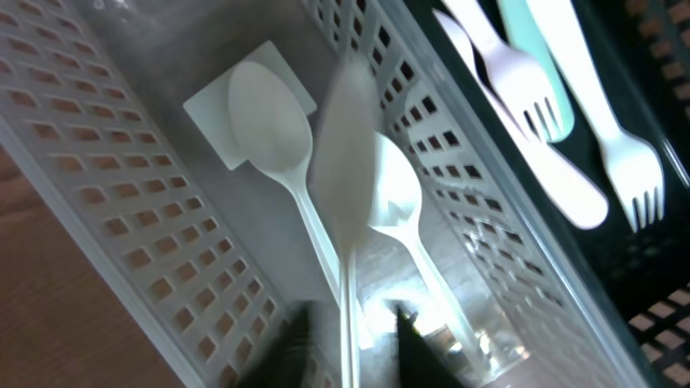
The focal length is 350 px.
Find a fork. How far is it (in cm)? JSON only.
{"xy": [515, 74], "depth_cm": 17.9}
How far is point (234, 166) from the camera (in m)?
0.19
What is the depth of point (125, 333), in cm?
20.4
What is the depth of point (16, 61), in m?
0.13
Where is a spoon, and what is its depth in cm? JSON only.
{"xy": [396, 206], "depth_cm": 18.7}
